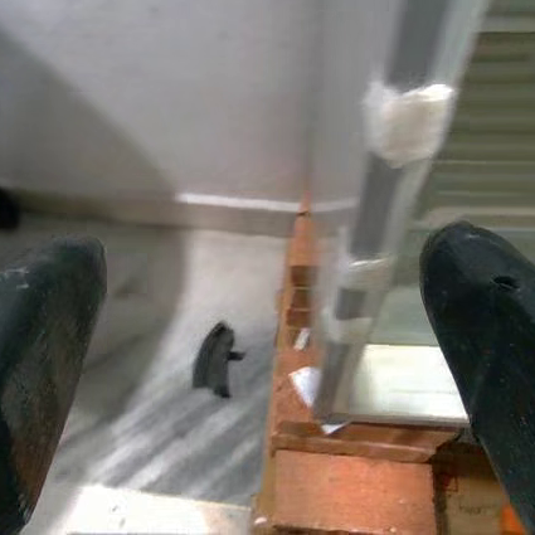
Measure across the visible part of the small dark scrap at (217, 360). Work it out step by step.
Real span ≈ 11.4 cm
Edge pixels: (208, 389), (230, 326)
Apparent span = √((230 − 208)² + (389 − 326)²) = 67 px
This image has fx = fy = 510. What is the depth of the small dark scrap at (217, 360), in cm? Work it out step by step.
Depth = focal length × real span ÷ apparent span = 510 × 11.4 ÷ 67 = 86.8 cm
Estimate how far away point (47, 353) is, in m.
0.07
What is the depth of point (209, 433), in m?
0.81
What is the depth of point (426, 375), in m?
0.57
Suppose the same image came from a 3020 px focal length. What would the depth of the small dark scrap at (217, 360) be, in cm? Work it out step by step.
Depth = focal length × real span ÷ apparent span = 3020 × 11.4 ÷ 67 = 513.9 cm
